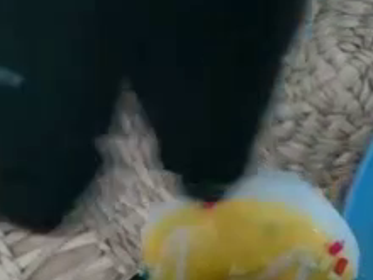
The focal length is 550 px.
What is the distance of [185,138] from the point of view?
0.300ft

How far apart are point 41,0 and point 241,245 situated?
0.161 feet

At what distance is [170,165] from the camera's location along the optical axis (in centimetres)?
9.2

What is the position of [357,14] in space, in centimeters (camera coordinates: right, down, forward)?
(7.8, -5.7, 25.6)

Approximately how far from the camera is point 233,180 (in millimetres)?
89

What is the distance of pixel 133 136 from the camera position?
0.775ft

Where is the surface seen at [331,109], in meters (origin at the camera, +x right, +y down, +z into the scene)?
(0.064, -0.013, 0.244)

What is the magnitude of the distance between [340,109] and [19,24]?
0.210 meters

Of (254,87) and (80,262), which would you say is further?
(80,262)

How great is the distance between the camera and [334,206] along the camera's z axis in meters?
0.233

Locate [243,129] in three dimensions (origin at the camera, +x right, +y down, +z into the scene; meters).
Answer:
(0.009, -0.001, 0.089)

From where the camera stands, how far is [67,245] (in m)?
0.225

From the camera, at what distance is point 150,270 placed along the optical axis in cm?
9.1

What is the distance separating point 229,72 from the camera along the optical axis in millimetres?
89

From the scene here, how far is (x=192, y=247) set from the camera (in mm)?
86

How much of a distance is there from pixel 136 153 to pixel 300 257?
6.20 inches

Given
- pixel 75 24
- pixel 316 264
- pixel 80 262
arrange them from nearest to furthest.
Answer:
pixel 75 24 < pixel 316 264 < pixel 80 262

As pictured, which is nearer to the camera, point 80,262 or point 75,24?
point 75,24

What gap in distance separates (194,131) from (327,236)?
2.7 centimetres

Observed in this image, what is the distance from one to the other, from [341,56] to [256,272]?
0.612 feet

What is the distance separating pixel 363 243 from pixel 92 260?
4.28 inches

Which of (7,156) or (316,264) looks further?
(316,264)

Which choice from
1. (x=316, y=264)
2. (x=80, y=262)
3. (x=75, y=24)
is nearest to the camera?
(x=75, y=24)
